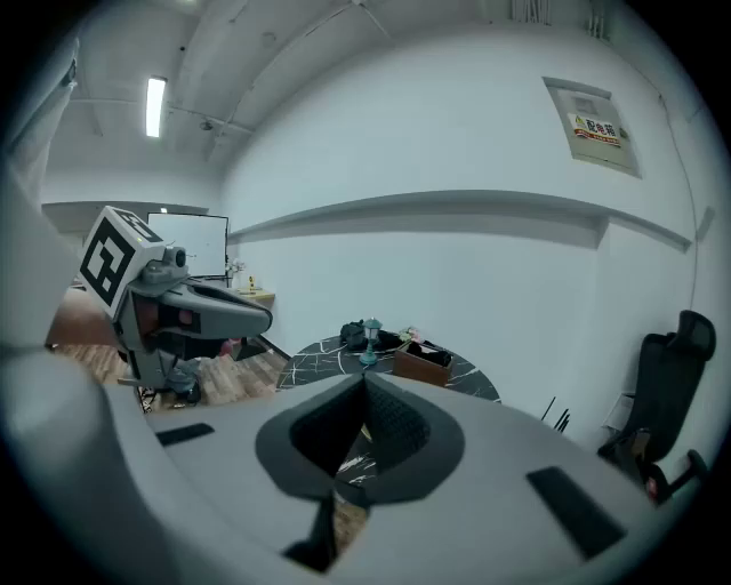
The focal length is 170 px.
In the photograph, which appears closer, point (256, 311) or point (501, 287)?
point (256, 311)

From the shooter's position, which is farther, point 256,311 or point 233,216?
point 233,216

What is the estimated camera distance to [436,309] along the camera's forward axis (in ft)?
2.840

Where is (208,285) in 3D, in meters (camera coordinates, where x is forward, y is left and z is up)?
(0.156, 0.178, 0.005)

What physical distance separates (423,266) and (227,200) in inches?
128.41

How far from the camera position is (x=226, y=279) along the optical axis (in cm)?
212.5

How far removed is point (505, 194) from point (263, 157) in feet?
7.699

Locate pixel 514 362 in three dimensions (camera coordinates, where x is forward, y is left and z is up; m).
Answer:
(0.660, -0.737, -0.362)

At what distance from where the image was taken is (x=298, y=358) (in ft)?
2.106

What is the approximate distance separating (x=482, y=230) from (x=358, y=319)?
89.1 cm

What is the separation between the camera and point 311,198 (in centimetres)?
110.8

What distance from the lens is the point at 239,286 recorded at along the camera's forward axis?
1.782 m

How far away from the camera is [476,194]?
0.628 metres

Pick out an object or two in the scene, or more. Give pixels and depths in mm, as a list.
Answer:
- wooden box (425, 362): 533 mm
- small lamp (370, 338): 648 mm

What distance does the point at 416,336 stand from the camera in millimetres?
778

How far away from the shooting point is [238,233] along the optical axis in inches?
82.69

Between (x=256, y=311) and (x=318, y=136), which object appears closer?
(x=256, y=311)

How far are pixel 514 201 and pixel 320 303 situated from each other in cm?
136.4
